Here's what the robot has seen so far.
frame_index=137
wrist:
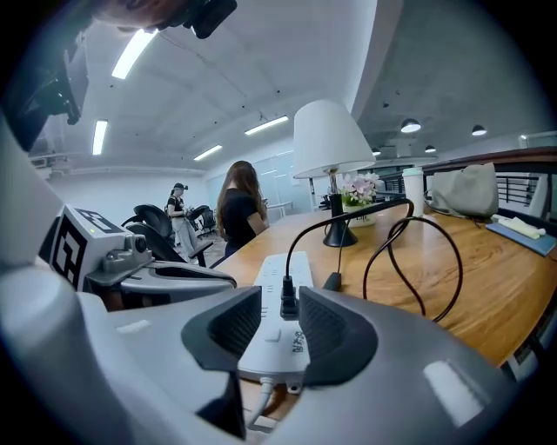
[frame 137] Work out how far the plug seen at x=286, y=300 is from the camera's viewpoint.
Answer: Looks like 0.13 m.
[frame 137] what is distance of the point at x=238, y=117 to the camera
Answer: 3.21 m from the camera.
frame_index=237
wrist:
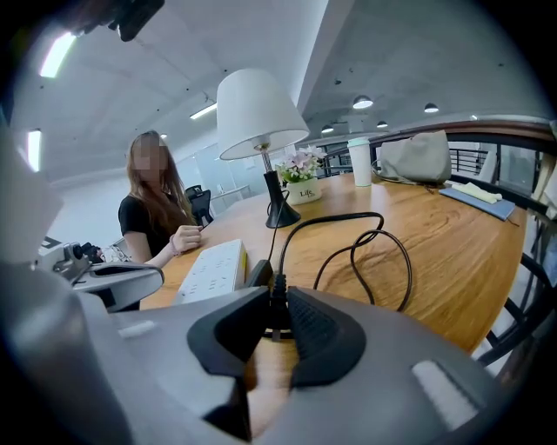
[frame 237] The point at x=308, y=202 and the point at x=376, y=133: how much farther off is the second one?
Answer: The point at x=376, y=133 is 3.70 m farther back.
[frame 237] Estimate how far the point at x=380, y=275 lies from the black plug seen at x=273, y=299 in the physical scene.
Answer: The distance is about 0.12 m.
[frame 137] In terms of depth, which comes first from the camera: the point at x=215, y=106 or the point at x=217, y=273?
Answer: The closer one is the point at x=217, y=273.
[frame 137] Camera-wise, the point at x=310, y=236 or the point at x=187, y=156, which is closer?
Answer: The point at x=310, y=236 is nearer the lens.
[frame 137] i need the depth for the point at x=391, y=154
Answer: Looks like 4.19 m.
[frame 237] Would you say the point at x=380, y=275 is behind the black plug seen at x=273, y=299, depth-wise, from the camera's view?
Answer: yes
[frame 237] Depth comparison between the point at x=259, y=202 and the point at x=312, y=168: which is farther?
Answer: I think the point at x=259, y=202.
